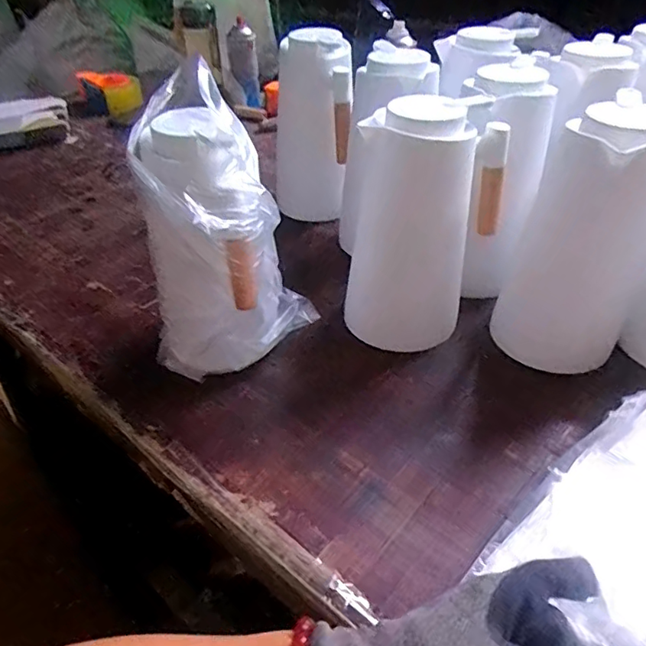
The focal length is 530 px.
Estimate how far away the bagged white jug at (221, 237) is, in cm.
52.5
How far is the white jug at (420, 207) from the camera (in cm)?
56.9
